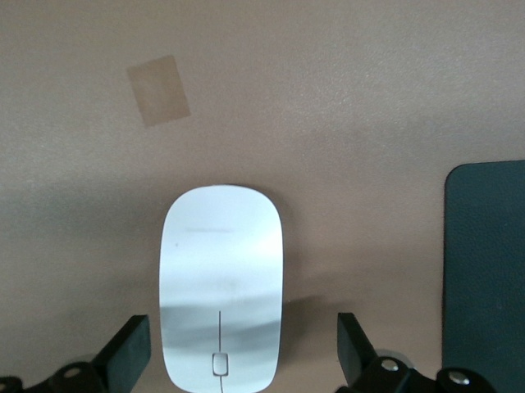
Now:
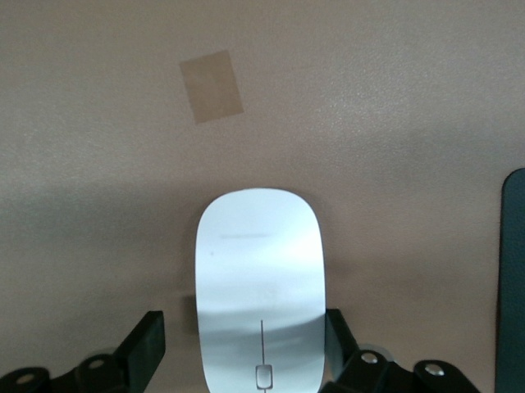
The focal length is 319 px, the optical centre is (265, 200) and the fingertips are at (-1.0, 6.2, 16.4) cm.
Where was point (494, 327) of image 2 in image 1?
[440, 316]
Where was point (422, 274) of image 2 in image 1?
[369, 268]
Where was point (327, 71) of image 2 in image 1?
[271, 73]
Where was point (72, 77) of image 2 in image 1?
[22, 83]
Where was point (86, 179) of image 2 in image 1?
[41, 182]
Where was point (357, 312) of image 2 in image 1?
[310, 304]
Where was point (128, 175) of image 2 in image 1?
[82, 178]
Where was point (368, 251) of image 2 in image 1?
[320, 246]
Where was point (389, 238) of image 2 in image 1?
[338, 233]
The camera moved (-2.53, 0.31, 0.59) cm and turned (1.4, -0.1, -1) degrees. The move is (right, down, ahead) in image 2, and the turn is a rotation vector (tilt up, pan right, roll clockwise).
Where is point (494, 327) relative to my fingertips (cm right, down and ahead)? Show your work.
In image 1: (440, 316)
Lens distortion: small
Corrected for the turn = (440, 316) rotated by (-1.4, 0.1, 1) degrees = (440, 328)
Shift in x = 440 - 494 = -54 px
Pixels from centre = 440 - 265 = 175 px
Depth = (focal length × move right - pixels from centre × move ahead) / shift = (319 × (-2.53) - 175 × 0.59) / (-54) = (-807.07 - 103.25) / (-54) = -910.32 / (-54) = 16.9 cm
Right of the camera ≈ 12.3 cm
Down from the camera ≈ 6.8 cm
Offset = (right, down, depth) - fingertips = (12.3, 6.8, 16.9) - (-1.0, 6.2, 16.4) = (13.3, 0.6, 0.5) cm
Would the fingertips close on that exact spot? no
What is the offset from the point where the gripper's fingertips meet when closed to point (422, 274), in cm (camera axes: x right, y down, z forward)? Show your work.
In image 1: (369, 268)
Lens distortion: small
Corrected for the turn = (369, 268) rotated by (-1.4, 0.1, 1) degrees = (369, 278)
Shift in x = 369 - 422 = -53 px
Pixels from centre = 369 - 265 = 104 px
Depth = (focal length × move right - pixels from centre × move ahead) / shift = (319 × (-2.53) - 104 × 0.59) / (-53) = (-807.07 - 61.36) / (-53) = -868.43 / (-53) = 16.4 cm
Right of the camera = (x - centre x) × depth / focal length = (422 - 265) × 16.4 / 319 = 8.1 cm
Down from the camera = (y - centre y) × depth / focal length = (274 - 200) × 16.4 / 319 = 3.8 cm
Offset = (right, down, depth) - fingertips = (8.1, 3.8, 16.4) - (-1.0, 6.2, 16.4) = (9.1, -2.4, 0.0) cm
Would the fingertips close on that exact spot? no
